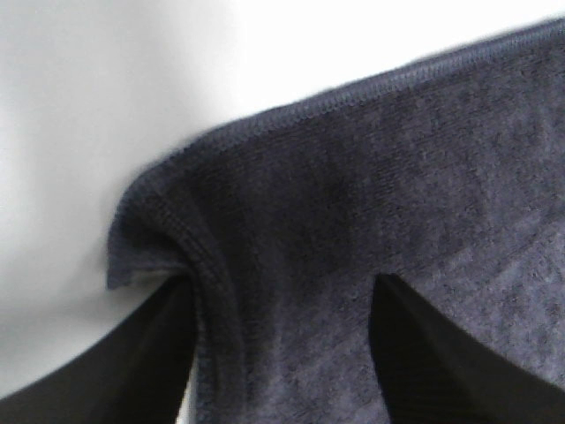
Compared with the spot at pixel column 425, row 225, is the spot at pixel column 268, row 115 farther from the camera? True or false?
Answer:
False
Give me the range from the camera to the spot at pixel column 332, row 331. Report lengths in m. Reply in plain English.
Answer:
That's 0.145 m.
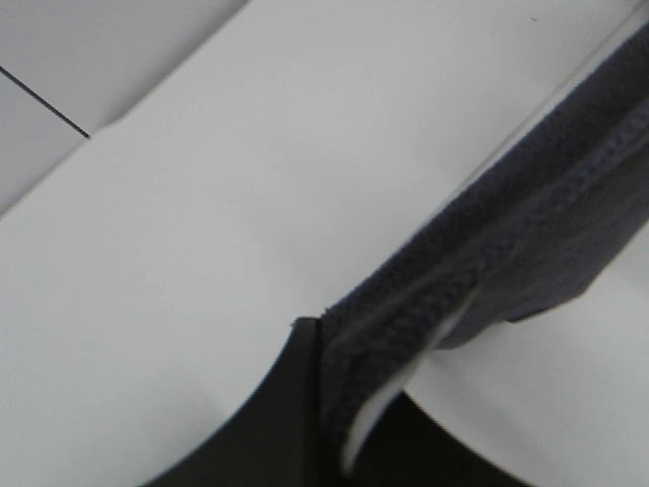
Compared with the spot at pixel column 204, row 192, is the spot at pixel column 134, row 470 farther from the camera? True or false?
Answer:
False
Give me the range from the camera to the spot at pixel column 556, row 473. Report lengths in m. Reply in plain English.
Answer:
That's 0.428 m.
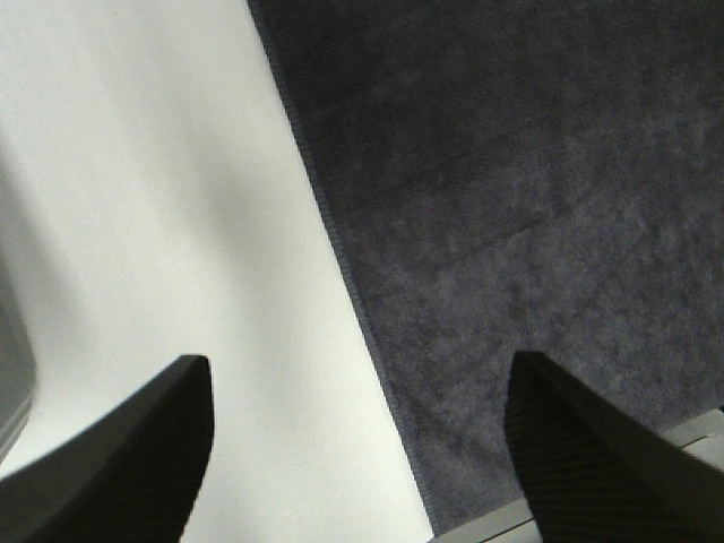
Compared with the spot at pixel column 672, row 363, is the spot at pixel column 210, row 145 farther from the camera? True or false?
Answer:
False
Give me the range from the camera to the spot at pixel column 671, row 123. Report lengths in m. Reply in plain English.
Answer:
That's 0.345 m.
